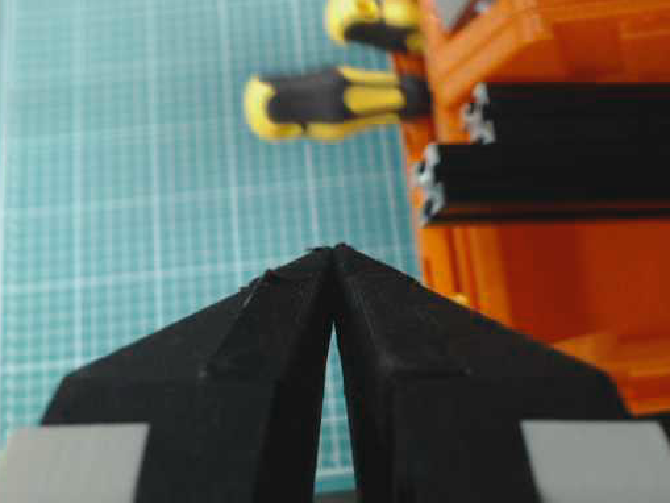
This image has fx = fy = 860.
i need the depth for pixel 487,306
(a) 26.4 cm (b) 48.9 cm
(a)
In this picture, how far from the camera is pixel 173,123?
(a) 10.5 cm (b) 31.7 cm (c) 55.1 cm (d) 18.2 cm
(c)
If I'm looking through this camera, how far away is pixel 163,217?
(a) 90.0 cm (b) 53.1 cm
(b)
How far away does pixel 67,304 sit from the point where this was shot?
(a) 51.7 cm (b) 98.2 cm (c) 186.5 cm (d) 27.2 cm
(a)
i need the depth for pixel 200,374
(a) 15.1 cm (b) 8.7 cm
(b)
